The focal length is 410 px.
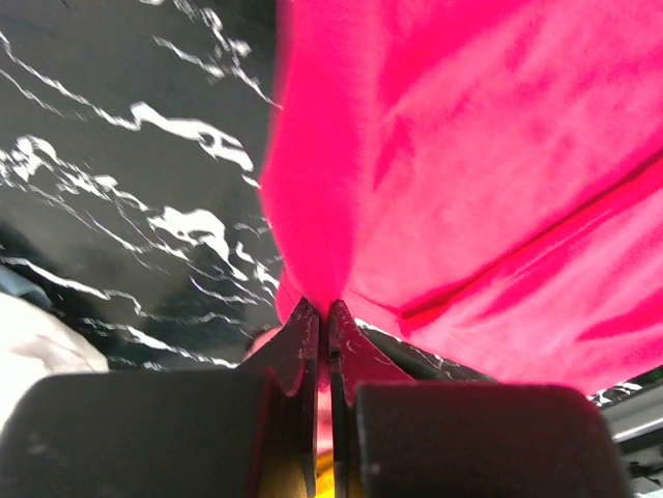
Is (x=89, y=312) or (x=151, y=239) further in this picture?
(x=89, y=312)

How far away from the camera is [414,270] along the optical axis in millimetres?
203

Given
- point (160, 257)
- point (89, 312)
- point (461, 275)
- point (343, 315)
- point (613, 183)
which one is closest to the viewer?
point (343, 315)

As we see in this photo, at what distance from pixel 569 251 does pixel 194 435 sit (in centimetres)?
18.3

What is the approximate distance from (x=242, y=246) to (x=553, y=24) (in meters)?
0.16

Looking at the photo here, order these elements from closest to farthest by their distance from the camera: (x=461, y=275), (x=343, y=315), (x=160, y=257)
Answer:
1. (x=343, y=315)
2. (x=461, y=275)
3. (x=160, y=257)

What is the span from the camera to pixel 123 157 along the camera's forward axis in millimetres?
181

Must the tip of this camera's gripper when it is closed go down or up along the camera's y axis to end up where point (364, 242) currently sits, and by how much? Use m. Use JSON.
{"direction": "up", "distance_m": 0.024}

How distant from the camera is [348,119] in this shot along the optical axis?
149 millimetres

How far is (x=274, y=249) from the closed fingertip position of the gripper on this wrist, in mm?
70

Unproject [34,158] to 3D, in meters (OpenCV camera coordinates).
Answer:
(-0.140, -0.044, 0.187)

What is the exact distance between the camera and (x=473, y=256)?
192 millimetres

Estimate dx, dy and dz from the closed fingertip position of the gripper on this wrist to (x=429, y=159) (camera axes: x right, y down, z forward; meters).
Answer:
(0.040, -0.057, 0.012)

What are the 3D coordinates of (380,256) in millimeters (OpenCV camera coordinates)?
(23, 2, 199)

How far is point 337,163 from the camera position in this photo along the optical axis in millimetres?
156

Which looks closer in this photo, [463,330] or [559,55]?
[559,55]

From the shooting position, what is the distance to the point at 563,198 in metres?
0.17

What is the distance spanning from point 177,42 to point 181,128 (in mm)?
34

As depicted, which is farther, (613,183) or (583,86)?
(613,183)

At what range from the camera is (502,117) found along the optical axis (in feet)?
0.48

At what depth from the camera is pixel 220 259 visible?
219mm

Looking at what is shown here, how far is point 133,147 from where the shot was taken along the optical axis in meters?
0.18

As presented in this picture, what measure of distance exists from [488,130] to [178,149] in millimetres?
128

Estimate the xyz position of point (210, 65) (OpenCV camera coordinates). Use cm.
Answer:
(-4.5, -6.9, 14.9)

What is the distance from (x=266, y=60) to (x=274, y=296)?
0.13m

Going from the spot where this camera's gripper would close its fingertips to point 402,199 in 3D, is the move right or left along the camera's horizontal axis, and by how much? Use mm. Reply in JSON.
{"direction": "right", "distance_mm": 32}

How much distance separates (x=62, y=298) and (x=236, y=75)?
20.6 centimetres
